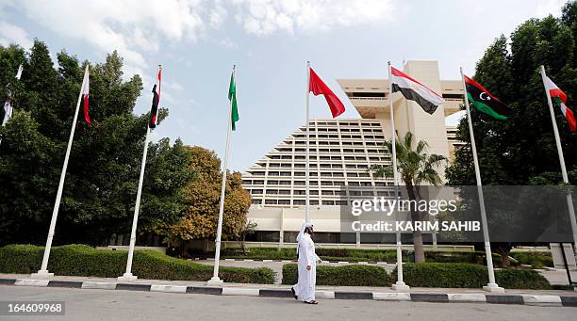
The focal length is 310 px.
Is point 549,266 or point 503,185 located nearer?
point 503,185

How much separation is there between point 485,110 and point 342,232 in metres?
25.2

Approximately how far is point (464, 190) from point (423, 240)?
19.8m

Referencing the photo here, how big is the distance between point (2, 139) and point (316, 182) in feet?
134

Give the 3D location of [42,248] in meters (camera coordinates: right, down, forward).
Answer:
(-7.38, 2.66, 9.30)

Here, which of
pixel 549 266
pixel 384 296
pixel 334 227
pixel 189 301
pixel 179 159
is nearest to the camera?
pixel 189 301

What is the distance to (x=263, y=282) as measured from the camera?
873 centimetres

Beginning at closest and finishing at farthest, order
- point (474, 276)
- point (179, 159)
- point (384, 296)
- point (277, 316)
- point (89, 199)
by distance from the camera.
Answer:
point (277, 316)
point (384, 296)
point (474, 276)
point (89, 199)
point (179, 159)

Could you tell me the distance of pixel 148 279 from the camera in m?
9.12

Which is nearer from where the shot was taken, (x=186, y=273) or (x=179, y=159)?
(x=186, y=273)

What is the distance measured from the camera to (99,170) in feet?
35.9

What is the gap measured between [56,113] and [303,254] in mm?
10189

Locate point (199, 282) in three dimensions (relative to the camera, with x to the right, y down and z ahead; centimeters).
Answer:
(-250, 344, 869)

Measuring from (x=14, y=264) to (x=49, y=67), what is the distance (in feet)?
22.2

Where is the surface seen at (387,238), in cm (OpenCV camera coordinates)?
(1019, 809, 3203)

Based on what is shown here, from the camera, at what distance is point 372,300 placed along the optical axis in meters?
7.07

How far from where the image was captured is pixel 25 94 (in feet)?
33.7

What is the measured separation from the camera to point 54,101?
1083 cm

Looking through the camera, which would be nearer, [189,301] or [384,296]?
[189,301]

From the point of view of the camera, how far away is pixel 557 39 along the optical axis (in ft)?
34.3

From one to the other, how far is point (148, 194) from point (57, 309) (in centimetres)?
690

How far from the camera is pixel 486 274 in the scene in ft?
28.8

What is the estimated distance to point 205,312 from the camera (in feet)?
16.1
